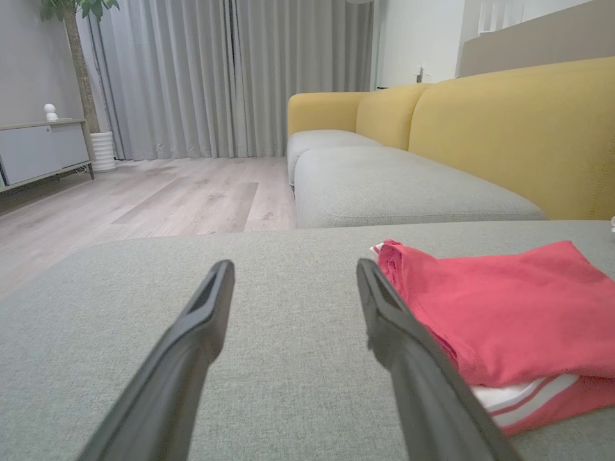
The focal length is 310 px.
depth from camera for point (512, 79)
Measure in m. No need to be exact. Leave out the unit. 1.0
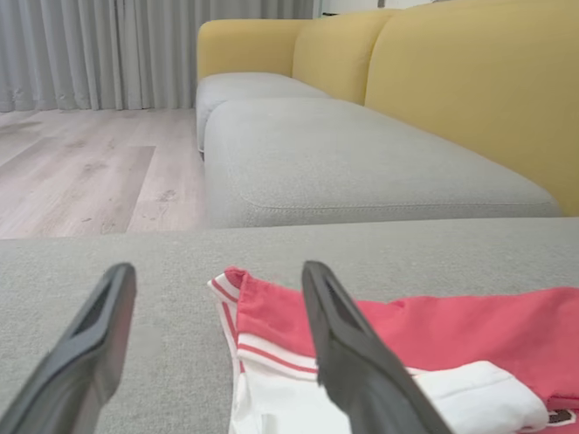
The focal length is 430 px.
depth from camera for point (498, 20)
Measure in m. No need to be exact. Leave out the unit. 1.0
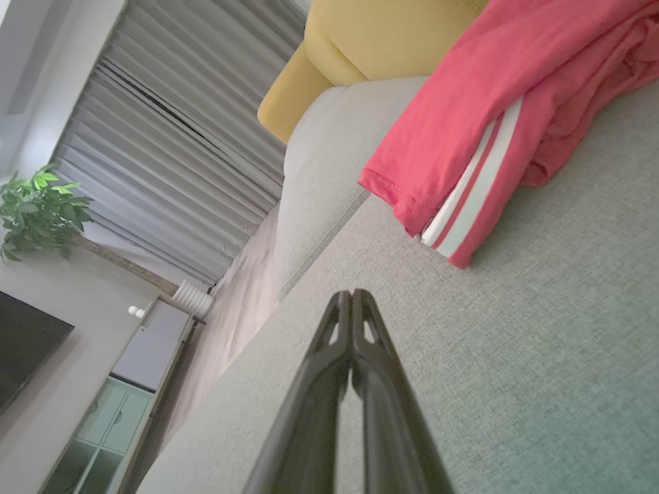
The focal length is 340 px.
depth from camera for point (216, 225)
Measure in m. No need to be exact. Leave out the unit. 3.9
